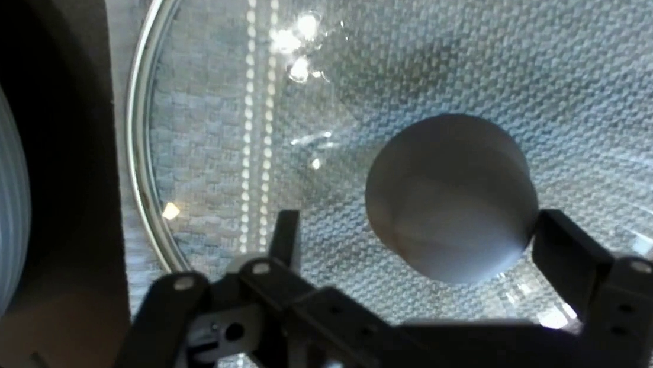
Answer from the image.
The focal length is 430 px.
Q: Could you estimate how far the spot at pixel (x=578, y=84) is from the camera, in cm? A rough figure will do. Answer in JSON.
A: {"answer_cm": 18}
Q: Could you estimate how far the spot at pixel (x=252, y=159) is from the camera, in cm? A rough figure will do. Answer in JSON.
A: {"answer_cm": 19}
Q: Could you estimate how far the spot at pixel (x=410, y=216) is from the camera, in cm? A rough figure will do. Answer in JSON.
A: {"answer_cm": 15}
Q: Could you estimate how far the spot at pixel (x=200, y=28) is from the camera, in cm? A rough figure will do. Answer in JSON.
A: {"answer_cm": 17}
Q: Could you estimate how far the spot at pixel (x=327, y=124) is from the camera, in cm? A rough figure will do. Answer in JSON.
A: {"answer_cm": 19}
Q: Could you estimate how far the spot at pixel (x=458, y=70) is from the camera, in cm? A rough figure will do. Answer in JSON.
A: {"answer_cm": 18}
